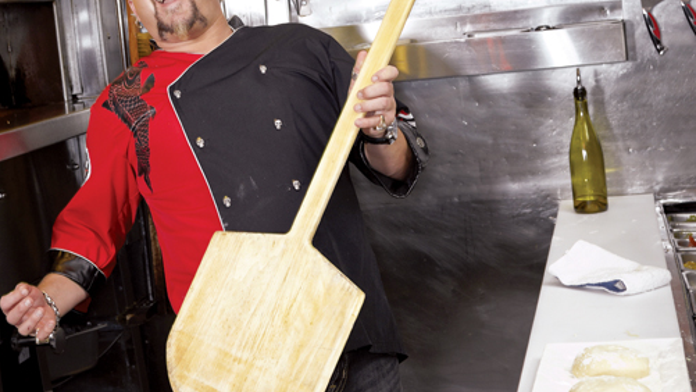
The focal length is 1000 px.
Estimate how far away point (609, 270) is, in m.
2.11
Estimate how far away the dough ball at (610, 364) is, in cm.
156.1
